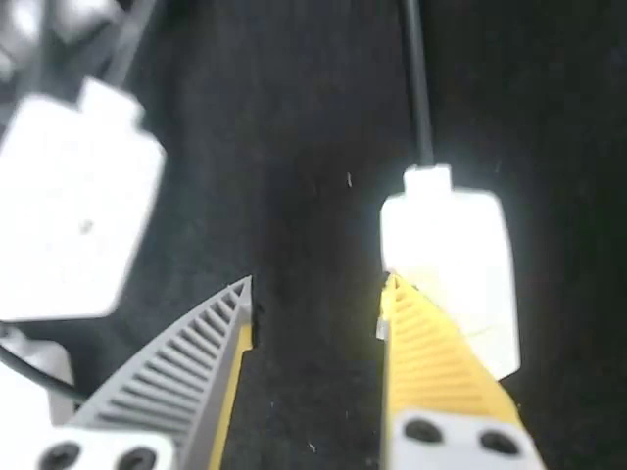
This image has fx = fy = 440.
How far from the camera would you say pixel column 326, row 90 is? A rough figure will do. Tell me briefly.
Maybe 0.12 m.
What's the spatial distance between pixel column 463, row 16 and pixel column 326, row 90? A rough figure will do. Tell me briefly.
Best guess: 0.04 m.
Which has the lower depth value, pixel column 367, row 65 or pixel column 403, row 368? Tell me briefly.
Pixel column 403, row 368 is the nearer one.
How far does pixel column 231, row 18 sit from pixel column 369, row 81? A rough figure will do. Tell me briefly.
roughly 0.04 m
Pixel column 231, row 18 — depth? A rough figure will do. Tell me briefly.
The depth is 0.12 m.
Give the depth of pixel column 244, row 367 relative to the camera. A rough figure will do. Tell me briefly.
That's 0.14 m.
